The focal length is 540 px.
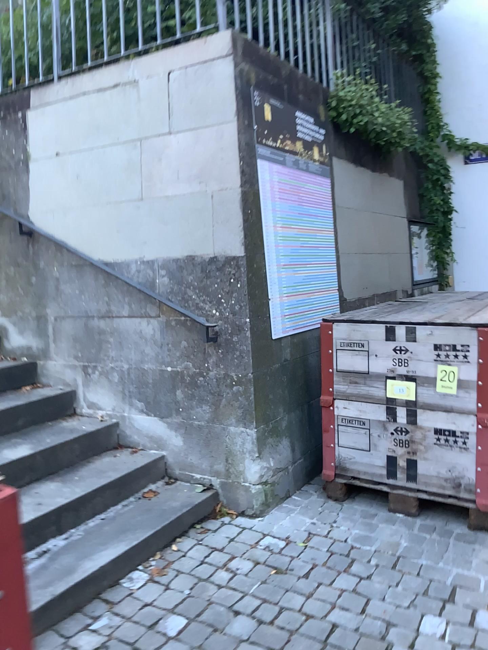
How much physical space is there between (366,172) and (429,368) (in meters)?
2.05

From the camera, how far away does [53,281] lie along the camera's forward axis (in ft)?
10.7

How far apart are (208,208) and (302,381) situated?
3.40 feet

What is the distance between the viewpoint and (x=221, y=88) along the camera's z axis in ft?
8.65

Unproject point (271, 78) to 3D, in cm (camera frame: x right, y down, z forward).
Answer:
(15, -128, 290)

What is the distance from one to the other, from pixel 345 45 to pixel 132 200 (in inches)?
94.0

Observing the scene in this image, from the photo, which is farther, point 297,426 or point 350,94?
point 350,94

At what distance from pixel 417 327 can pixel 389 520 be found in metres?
0.92

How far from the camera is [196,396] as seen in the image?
2.80 metres

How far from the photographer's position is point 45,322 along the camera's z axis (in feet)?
10.9

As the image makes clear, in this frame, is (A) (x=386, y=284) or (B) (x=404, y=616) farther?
(A) (x=386, y=284)

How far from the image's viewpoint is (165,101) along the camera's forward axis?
2.80 m

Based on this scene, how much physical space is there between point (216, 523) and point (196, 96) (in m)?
2.09

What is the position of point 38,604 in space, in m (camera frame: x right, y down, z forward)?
(-0.73, 1.02, 1.93)

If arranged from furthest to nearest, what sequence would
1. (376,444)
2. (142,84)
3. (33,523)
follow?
(142,84), (376,444), (33,523)

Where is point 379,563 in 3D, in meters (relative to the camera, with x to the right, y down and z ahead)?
(0.56, 1.01, 2.22)

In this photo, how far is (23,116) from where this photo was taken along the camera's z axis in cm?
343

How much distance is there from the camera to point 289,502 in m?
2.78

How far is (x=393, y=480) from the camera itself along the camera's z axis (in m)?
2.64

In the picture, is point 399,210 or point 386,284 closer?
point 386,284

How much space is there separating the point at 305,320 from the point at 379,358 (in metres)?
0.55

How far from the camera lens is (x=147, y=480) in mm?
2756

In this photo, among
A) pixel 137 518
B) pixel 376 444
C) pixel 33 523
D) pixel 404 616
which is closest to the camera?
pixel 404 616
